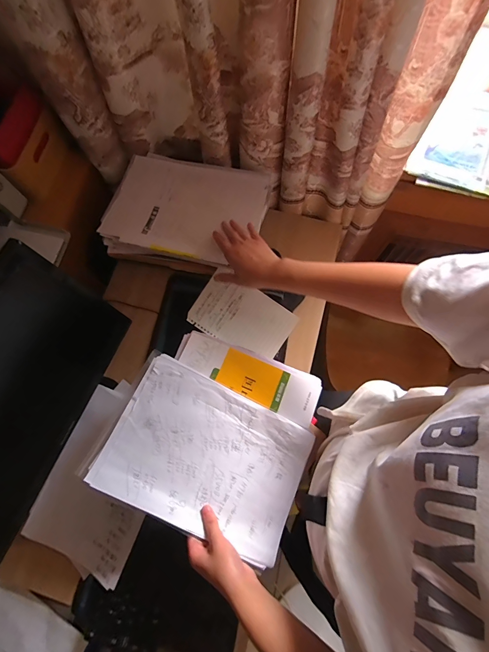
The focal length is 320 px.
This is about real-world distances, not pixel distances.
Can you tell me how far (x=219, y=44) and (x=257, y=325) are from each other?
504 mm

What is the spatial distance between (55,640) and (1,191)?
0.837 m

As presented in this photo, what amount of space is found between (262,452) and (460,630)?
0.342 m

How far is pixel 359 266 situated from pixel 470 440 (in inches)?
11.01

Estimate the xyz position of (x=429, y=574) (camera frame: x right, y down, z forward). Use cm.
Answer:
(13.2, 17.7, 22.6)

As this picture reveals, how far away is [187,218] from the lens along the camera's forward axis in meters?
0.648

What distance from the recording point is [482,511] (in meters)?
0.206

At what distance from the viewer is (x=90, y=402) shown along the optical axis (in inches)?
25.43

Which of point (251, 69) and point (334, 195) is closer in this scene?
point (251, 69)

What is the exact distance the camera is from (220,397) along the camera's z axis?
54.0 cm

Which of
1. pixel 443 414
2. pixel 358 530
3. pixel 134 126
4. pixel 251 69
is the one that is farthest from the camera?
pixel 134 126

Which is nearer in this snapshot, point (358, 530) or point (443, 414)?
point (443, 414)

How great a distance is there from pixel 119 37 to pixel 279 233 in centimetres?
47.9

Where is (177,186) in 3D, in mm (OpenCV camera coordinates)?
(-141, -296, 673)

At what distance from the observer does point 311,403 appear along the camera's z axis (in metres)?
0.569

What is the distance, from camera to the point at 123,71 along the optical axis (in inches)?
22.02

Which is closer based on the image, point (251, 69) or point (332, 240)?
point (251, 69)

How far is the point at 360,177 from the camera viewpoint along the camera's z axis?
2.121 ft

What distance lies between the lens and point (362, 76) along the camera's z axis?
467 millimetres

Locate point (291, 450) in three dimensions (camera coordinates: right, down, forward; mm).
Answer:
(76, 203, 519)

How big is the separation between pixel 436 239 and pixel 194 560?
87.7 centimetres

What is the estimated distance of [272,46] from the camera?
18.48 inches

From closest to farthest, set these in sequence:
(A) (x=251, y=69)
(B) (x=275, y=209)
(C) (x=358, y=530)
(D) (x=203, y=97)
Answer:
(C) (x=358, y=530) < (A) (x=251, y=69) < (D) (x=203, y=97) < (B) (x=275, y=209)
